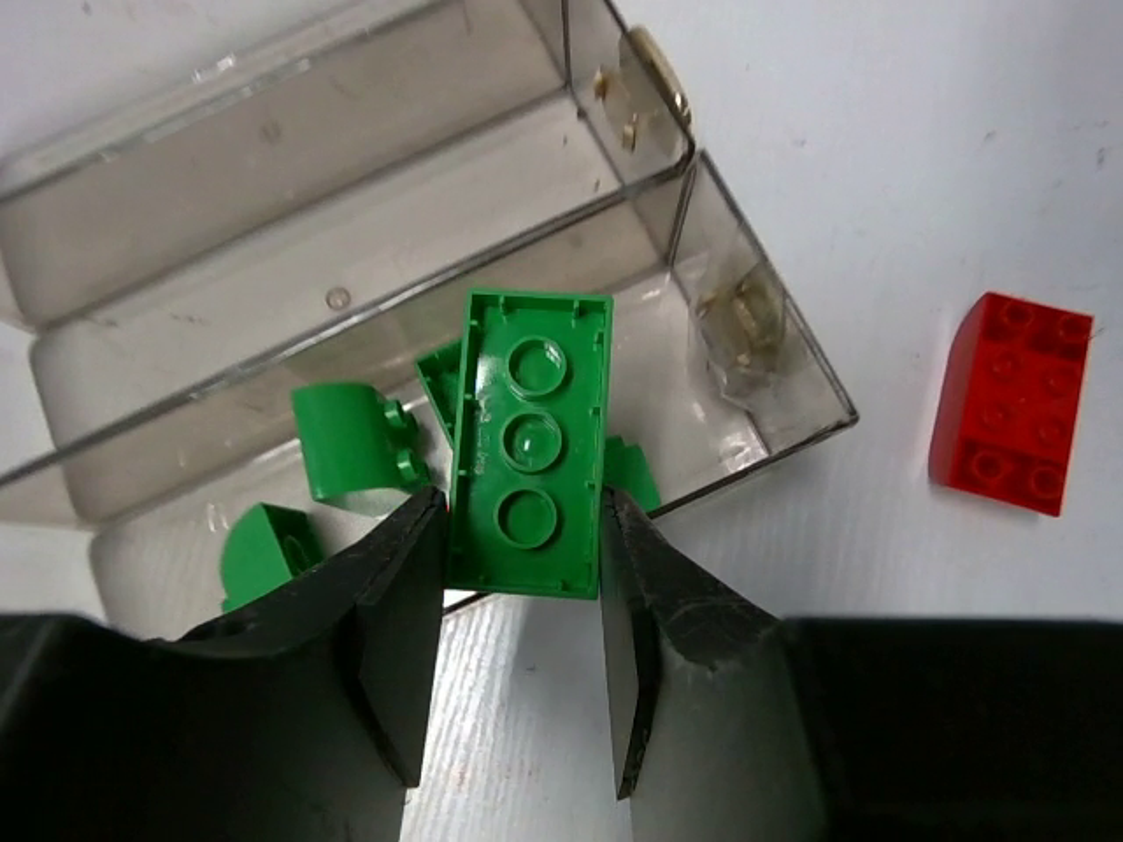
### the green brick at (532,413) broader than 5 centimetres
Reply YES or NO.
NO.

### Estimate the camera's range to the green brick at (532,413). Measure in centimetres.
14.5

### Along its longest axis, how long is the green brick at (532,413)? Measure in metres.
0.063

